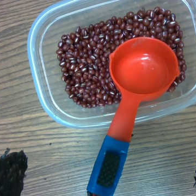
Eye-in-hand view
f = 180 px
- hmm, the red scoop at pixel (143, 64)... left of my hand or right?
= right
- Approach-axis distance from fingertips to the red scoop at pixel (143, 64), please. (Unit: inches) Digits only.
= 4.4
